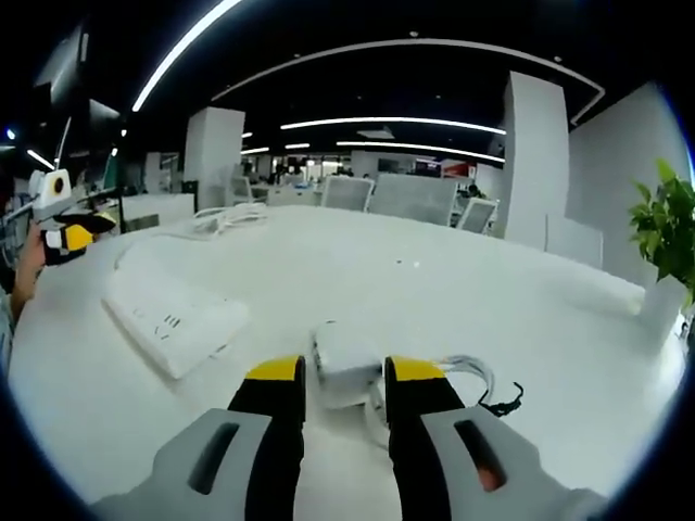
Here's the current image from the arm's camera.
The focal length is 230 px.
Point column 238, row 233 has a depth from the camera of 50 centimetres.
Point column 204, row 182 lies at roughly 371 centimetres from the camera.
The distance between the lens and point column 210, row 144 is 360 centimetres.
Measured point to point, point column 490, row 393 and point column 238, row 233 are 54 centimetres apart.
Between point column 459, row 150 and point column 490, row 393, the more distant from the lens is point column 459, row 150.
The vector from point column 204, row 182 to point column 459, row 150 has a length of 522 centimetres.
By my estimate, point column 335, row 430 is 10 centimetres from the camera.
Point column 188, row 153 has a depth from the camera of 376 centimetres.
